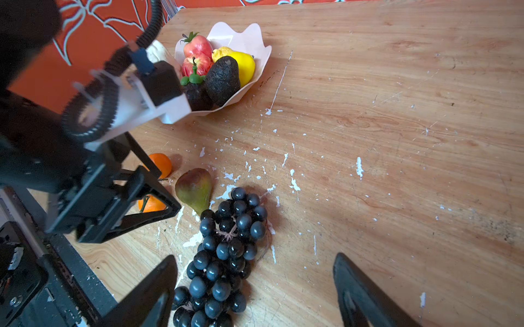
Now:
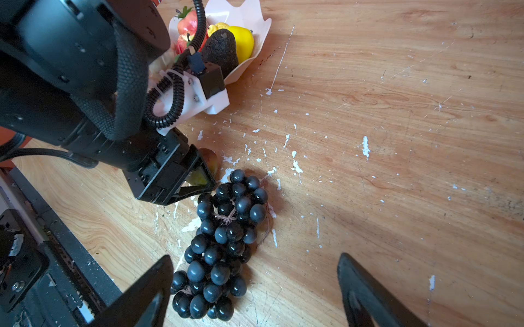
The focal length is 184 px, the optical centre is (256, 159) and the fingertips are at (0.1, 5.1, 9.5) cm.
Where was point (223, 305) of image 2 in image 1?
[223, 321]
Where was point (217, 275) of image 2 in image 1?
[219, 291]
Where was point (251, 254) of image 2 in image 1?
[251, 270]
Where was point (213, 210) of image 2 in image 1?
[215, 227]
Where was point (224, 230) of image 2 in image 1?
[225, 246]
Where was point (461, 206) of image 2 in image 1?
[448, 226]
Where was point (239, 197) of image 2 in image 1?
[240, 215]
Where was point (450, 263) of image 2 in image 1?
[439, 280]
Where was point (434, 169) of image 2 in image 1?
[422, 190]
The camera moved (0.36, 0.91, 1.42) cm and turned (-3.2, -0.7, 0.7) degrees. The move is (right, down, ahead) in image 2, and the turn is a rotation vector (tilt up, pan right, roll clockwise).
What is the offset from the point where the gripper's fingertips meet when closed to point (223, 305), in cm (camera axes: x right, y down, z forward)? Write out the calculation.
Match in image 1: (223, 321)
Lens distortion: small
With the camera's turn undone = (223, 321) rotated by (3.2, 0.7, -0.7) degrees = (229, 304)
Parallax in x = 229 - 223 = 6 px, too small to triangulate
Depth by eye ~ 18.4 cm
Right of the camera ~ -3.3 cm
Down from the camera ~ 13.7 cm
From the fingertips = (right, down, depth) - fingertips = (-3.3, 13.7, 18.4) - (0.1, 5.1, 9.5) = (-3.4, 8.6, 8.9) cm
Between the fingers? no
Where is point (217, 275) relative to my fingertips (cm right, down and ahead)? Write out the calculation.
Match in image 1: (219, 291)
Lens distortion: small
With the camera's turn undone = (219, 291) rotated by (3.2, 0.7, -0.7) degrees = (224, 276)
Parallax in x = 224 - 217 = 7 px, too small to triangulate
Depth by eye ~ 17.3 cm
Right of the camera ~ -3.7 cm
Down from the camera ~ 10.2 cm
From the fingertips = (right, down, depth) - fingertips = (-3.7, 10.2, 17.3) - (0.1, 5.1, 9.5) = (-3.8, 5.1, 7.8) cm
Between the fingers? no
